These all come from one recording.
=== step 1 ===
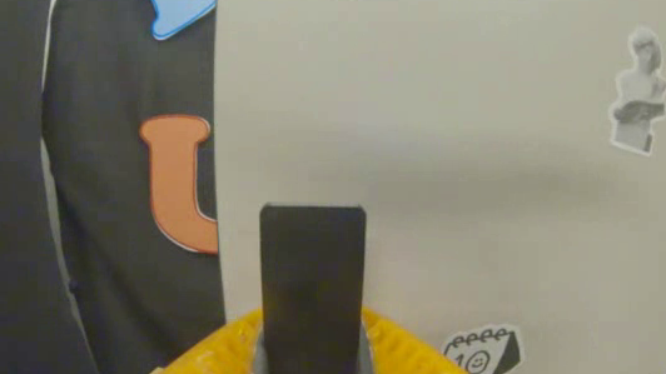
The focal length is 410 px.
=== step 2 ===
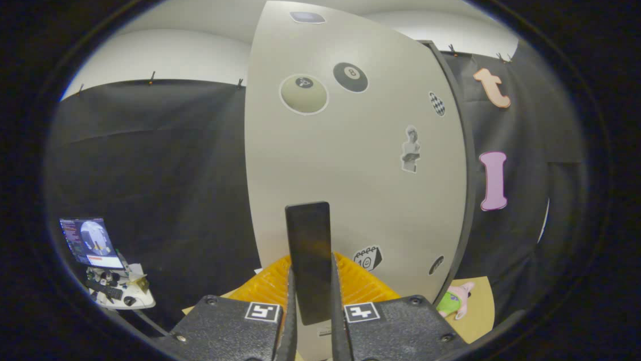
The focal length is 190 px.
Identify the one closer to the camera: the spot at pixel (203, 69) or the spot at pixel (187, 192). spot at pixel (187, 192)
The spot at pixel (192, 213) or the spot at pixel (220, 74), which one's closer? spot at pixel (192, 213)
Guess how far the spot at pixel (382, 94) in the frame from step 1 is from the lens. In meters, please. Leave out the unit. 0.157
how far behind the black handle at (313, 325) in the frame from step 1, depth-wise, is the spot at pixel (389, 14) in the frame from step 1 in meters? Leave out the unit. 0.026
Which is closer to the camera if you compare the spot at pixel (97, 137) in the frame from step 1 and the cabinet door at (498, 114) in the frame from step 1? cabinet door at (498, 114) in the frame from step 1
